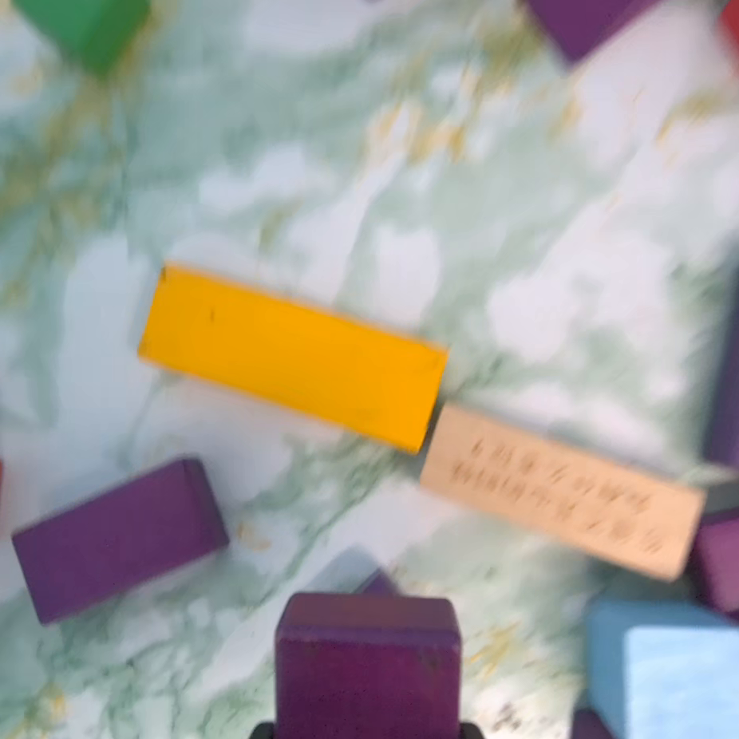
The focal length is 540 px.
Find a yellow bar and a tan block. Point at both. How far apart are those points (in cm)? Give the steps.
Yellow bar: pixel (359, 376), depth: about 15.6 cm
Tan block: pixel (610, 509), depth: about 14.9 cm
Difference across the image: about 7.8 cm
Depth difference = 15.6 - 14.9 = 0.7 cm
Straight-line distance = sqrt(difference across the image^2 + depth difference^2) = sqrt(7.8^2 + 0.7^2) = 7.8 cm
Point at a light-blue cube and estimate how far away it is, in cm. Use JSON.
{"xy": [668, 655], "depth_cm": 13.2}
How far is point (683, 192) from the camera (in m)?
0.165
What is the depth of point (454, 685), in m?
0.084
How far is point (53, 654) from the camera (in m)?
0.177
